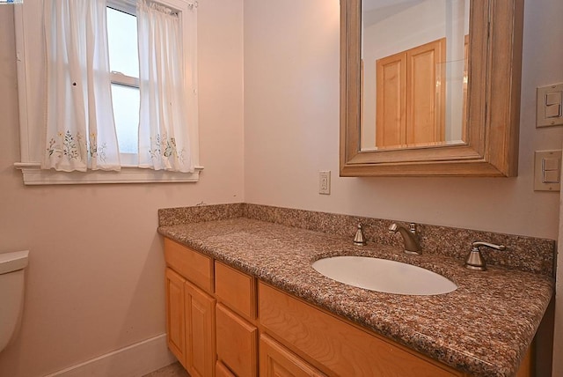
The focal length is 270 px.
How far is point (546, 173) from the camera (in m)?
0.781
